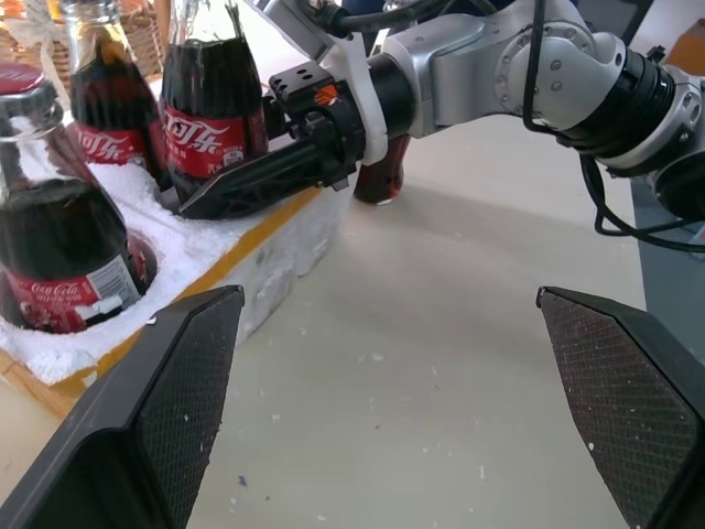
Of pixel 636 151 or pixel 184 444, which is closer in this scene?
pixel 184 444

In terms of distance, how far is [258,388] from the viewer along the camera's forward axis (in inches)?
10.75

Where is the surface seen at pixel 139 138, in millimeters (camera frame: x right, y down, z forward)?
(-130, -77, 262)

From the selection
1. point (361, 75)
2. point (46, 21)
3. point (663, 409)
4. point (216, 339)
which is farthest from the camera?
point (46, 21)

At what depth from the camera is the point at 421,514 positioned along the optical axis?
22.9 cm

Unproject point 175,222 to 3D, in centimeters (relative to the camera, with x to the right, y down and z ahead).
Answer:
(-9.7, -2.4, 23.8)

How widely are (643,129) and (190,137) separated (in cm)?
25.3

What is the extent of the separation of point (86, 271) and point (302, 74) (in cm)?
14.7

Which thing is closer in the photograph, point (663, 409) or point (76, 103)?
point (663, 409)

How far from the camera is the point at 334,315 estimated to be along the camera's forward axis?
1.051ft

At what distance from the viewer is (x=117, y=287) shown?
0.198m

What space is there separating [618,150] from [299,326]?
23.4 cm

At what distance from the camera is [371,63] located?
23.5 cm

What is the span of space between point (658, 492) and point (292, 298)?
0.923ft

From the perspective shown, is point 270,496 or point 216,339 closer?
point 216,339

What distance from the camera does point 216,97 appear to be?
0.690 ft

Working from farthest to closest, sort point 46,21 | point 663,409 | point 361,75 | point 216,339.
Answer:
point 46,21, point 361,75, point 216,339, point 663,409

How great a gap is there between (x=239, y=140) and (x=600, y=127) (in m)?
0.205

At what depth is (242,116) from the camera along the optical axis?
22.0cm

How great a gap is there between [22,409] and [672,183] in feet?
1.349

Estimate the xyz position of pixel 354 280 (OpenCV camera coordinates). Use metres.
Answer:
(0.001, 0.012, 0.348)

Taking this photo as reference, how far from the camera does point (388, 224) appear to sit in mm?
406

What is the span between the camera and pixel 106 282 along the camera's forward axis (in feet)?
0.634
